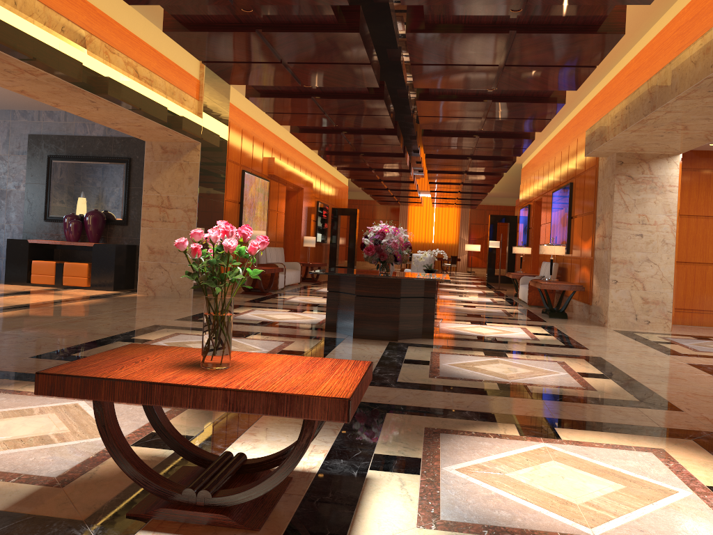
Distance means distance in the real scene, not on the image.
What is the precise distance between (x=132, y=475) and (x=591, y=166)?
10.3 meters

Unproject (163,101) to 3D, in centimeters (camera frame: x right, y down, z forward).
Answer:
(-292, -214, 935)

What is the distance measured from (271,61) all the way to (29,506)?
618cm

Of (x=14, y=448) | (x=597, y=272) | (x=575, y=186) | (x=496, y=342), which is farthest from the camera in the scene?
(x=575, y=186)

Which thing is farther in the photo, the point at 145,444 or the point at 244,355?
the point at 145,444

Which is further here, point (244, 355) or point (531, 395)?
point (531, 395)

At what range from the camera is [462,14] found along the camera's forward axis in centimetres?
605

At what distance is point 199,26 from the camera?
21.9 feet

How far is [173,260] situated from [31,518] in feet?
29.3

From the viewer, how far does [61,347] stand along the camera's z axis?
5.58 metres

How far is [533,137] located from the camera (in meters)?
11.8

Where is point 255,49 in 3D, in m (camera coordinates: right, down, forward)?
(-1.17, -2.24, 7.18)

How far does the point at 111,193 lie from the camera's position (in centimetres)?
1217

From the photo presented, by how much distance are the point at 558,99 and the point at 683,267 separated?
3963mm

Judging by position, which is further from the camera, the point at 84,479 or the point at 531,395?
the point at 531,395

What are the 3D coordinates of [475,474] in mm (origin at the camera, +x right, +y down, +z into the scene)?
(564, 1101, 2931)

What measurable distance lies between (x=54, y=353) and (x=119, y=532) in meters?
3.59

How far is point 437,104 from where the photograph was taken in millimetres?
9368

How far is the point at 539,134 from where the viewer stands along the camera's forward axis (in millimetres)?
15883

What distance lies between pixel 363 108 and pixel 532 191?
9.61 metres

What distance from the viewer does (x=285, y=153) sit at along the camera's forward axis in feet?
55.5

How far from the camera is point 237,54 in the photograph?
741cm

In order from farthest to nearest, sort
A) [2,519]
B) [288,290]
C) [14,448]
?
[288,290]
[14,448]
[2,519]
